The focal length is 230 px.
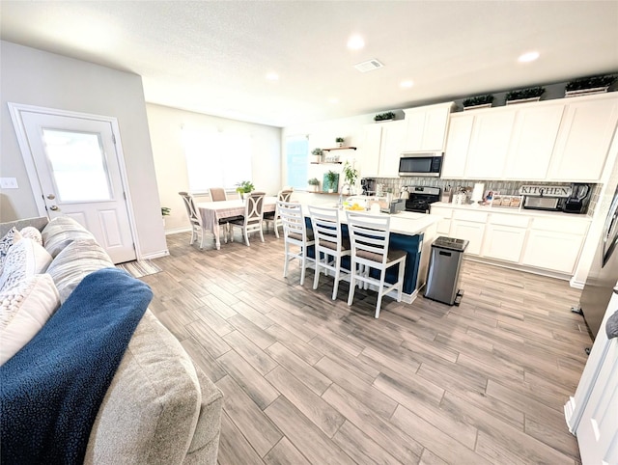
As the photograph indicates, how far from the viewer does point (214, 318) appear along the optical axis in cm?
231

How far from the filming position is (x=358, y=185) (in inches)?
209

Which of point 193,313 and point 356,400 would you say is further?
point 193,313

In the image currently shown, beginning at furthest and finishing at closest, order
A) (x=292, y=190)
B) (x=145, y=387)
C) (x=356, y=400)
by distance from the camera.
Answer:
(x=292, y=190), (x=356, y=400), (x=145, y=387)

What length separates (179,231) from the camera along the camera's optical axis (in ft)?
17.9

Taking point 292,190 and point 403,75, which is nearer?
point 403,75

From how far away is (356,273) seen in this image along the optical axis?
281 cm

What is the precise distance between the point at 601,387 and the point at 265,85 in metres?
4.27

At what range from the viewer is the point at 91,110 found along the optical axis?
9.75 ft

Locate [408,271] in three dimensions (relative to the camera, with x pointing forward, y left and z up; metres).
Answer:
(2.60, -1.12, -0.44)

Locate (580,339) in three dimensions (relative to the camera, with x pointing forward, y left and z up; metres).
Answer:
(2.08, -2.43, -0.95)

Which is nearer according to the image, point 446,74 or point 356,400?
point 356,400

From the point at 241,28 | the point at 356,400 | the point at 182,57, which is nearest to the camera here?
the point at 356,400

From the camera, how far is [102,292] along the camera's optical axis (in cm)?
88

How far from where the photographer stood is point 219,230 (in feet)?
15.1

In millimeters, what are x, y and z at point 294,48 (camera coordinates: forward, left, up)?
(2389, 154, 1889)

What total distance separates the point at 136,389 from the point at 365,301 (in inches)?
92.2

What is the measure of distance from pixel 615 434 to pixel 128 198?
15.7 feet

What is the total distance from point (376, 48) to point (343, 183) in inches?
131

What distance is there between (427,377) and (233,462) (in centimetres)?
134

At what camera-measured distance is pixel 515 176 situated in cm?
342

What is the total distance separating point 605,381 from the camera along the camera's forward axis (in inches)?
43.9

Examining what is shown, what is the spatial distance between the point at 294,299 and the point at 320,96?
3.32 metres
